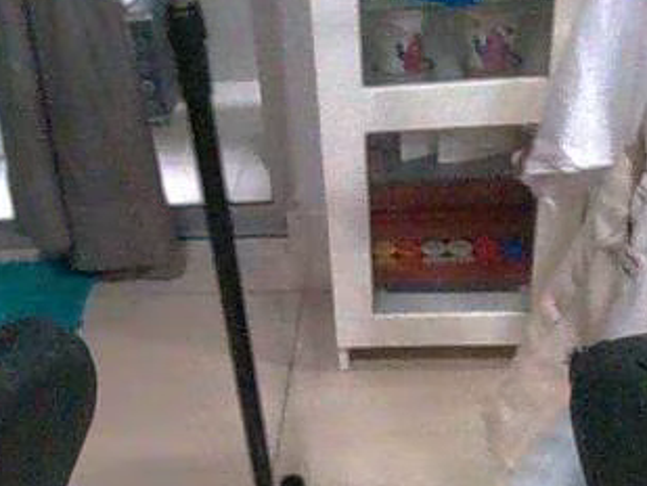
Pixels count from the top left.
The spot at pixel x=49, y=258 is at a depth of 159 centimetres.
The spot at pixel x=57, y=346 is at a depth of 9 centimetres.
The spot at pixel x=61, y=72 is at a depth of 129 centimetres.
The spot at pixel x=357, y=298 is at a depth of 123 centimetres.
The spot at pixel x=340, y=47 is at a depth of 105 centimetres.
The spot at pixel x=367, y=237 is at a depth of 117 centimetres.
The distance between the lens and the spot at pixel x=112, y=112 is 132 centimetres.
